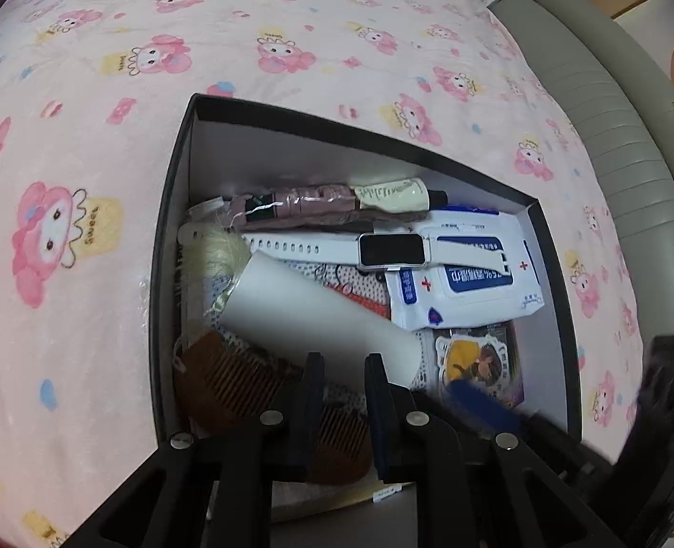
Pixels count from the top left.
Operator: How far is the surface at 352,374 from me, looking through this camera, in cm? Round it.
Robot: 13 cm
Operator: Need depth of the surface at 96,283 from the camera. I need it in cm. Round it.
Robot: 13 cm
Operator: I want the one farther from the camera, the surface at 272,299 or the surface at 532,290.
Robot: The surface at 532,290
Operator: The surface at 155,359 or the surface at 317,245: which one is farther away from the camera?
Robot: The surface at 317,245
